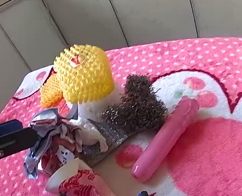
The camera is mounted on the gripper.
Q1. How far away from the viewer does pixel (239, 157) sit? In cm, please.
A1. Somewhere near 16.9 centimeters.

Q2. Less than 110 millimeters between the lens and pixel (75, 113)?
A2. Nope

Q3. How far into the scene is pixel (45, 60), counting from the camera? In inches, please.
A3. Pixel (45, 60) sits about 42.3 inches away.

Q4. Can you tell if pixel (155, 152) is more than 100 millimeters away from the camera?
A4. Yep

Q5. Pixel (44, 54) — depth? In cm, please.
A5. Looks like 106.5 centimeters.

